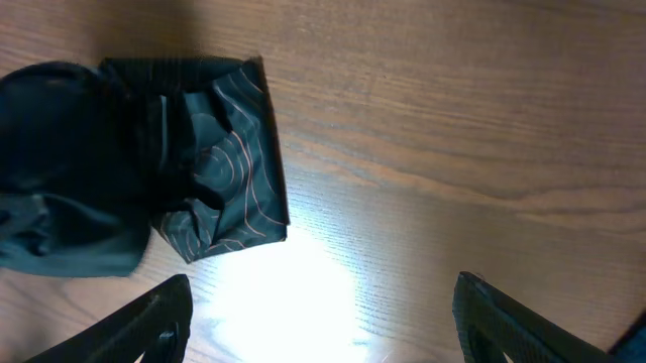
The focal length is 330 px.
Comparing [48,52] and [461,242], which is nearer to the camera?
[461,242]

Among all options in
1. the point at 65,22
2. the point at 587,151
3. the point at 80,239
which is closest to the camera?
the point at 80,239

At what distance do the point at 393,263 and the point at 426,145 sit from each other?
5.13 inches

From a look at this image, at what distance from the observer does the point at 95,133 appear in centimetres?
26.3

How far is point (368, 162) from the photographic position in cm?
33.8

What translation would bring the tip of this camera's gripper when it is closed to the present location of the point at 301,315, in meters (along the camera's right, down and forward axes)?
(-0.022, 0.123, 0.285)

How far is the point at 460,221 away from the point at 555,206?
0.090 meters

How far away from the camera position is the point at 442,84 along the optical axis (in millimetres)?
315

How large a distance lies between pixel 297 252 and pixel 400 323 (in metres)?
0.139

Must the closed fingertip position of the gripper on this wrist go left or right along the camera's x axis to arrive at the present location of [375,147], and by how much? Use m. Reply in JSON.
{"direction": "right", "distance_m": 0.057}

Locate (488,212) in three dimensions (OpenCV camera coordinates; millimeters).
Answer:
(170, 33, 329)

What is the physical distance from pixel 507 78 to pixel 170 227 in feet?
1.254

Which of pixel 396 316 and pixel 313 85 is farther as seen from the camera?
pixel 396 316

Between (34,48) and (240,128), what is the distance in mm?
263

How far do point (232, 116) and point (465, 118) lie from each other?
234 mm

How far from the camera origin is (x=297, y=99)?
0.338m

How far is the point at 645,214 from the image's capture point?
0.308 m

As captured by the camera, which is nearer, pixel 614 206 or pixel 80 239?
pixel 80 239

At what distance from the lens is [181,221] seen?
367 mm

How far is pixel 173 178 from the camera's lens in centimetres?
35.7

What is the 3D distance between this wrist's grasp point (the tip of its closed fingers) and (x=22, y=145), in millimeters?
251

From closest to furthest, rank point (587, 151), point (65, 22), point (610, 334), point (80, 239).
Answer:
point (80, 239) < point (587, 151) < point (610, 334) < point (65, 22)

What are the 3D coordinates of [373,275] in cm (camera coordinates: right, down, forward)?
(5.9, 10.5, 35.9)

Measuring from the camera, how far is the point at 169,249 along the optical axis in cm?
39.0

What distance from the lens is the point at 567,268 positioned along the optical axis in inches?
12.88

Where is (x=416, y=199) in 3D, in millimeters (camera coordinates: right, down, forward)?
(99, 20, 338)

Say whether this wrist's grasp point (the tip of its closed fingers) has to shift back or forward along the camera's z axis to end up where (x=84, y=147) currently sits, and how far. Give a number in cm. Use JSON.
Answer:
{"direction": "forward", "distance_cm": 15.9}
